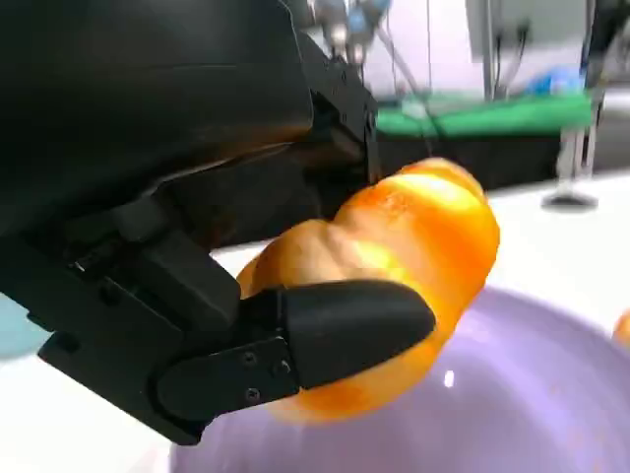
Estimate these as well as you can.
more distant: the point at 456,22 or the plate at pixel 532,393: the point at 456,22
more distant: the point at 564,457 or the point at 18,413: the point at 18,413
which nearer the point at 562,271 or the point at 593,222: the point at 562,271
true distance the plate at pixel 532,393 to the point at 562,271: 6.3 inches
the point at 514,62 z distance from camera: 48.1 inches
